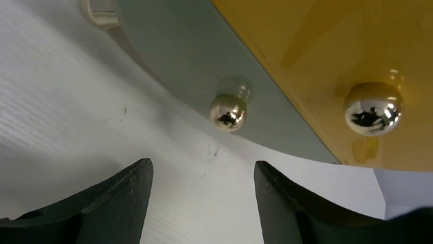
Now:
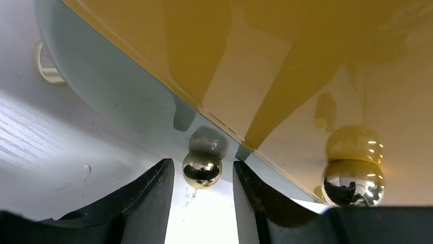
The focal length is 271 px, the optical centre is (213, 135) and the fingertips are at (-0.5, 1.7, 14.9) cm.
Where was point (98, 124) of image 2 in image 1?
[134, 71]
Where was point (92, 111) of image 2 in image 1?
[130, 58]
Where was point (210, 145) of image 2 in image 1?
[237, 89]
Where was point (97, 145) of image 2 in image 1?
[131, 91]
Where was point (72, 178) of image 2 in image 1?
[110, 116]
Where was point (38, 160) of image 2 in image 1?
[79, 96]
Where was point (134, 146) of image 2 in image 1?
[164, 96]
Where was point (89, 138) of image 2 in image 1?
[125, 83]
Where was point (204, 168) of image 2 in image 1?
[230, 111]
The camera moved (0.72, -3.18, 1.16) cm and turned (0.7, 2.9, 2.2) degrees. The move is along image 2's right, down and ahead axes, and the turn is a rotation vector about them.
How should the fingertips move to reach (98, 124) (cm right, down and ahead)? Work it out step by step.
In image 1: (134, 71)
Lens distortion: small
Corrected for the turn = (134, 71) rotated by (-0.7, -2.9, -2.2) degrees = (117, 77)
Shift in y = 77 - 124 = -47 px
Pixels from centre = 77 - 135 = -58 px
Depth = (focal length * move down - pixels from centre * move ahead) / shift = (271 * (-3.18) - (-58) * 1.16) / (-47) = (-861.78 - (-67.28)) / (-47) = -794.5 / (-47) = 16.9 cm
Right of the camera = (x - centre x) * depth / focal length = (98 - 213) * 16.9 / 271 = -7.2 cm
Down from the camera = (y - centre y) * depth / focal length = (124 - 135) * 16.9 / 271 = -0.7 cm
From the fingertips = (right, down, depth) - fingertips = (-7.2, -0.7, 16.9) - (-0.5, 1.7, 14.9) = (-6.7, -2.4, 2.0) cm
Between the fingers? no
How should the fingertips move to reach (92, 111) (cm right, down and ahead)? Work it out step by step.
In image 1: (130, 58)
Lens distortion: small
Corrected for the turn = (130, 58) rotated by (-0.7, -2.9, -2.2) degrees = (112, 64)
Shift in y = 64 - 111 = -47 px
Pixels from centre = 64 - 135 = -71 px
Depth = (focal length * move down - pixels from centre * move ahead) / shift = (271 * (-3.18) - (-71) * 1.16) / (-47) = (-861.78 - (-82.36)) / (-47) = -779.42 / (-47) = 16.6 cm
Right of the camera = (x - centre x) * depth / focal length = (92 - 213) * 16.6 / 271 = -7.4 cm
Down from the camera = (y - centre y) * depth / focal length = (111 - 135) * 16.6 / 271 = -1.5 cm
From the fingertips = (right, down, depth) - fingertips = (-7.4, -1.5, 16.6) - (-0.5, 1.7, 14.9) = (-6.9, -3.2, 1.7) cm
Between the fingers? no
